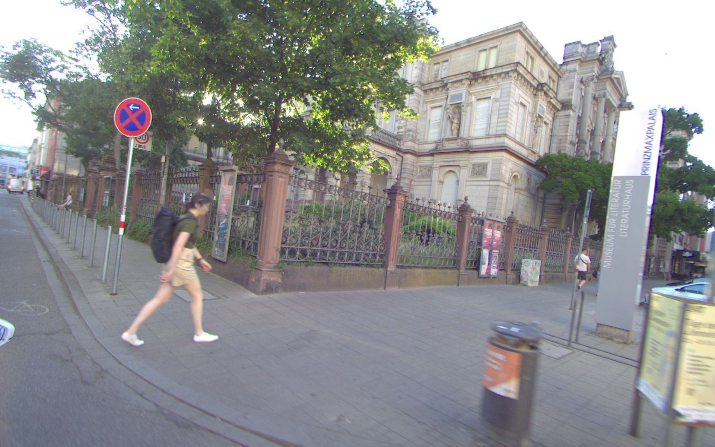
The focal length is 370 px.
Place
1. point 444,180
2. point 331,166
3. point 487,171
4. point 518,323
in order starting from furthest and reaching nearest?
point 444,180
point 487,171
point 331,166
point 518,323

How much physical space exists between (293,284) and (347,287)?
1.40m

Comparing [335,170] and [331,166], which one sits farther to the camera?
[331,166]

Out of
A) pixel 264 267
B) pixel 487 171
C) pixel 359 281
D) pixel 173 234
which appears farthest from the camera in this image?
pixel 487 171

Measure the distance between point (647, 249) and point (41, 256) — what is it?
13.2 m

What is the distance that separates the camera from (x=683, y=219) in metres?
22.0

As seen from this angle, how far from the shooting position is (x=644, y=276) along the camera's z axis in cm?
728

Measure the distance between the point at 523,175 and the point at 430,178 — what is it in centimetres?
700

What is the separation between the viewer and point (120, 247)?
10746 millimetres

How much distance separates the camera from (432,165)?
29.8 m

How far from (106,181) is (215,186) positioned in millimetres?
13012

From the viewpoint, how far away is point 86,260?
8146mm

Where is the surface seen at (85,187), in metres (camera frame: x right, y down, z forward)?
(-17.97, -2.89, 24.13)

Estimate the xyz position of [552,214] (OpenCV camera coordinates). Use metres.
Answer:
(16.33, -1.59, 30.96)

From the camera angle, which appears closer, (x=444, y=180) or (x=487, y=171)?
(x=487, y=171)

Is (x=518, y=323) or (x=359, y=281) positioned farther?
(x=359, y=281)

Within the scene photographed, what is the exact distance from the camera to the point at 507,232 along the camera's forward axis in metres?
13.9

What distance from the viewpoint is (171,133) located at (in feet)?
35.5

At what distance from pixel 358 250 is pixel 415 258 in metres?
2.99

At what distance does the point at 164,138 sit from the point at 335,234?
581cm

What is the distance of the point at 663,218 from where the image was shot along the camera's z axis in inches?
839

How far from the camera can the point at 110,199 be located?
54.7 feet

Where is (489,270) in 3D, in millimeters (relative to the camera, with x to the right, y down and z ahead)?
(4478, 1240, 12658)
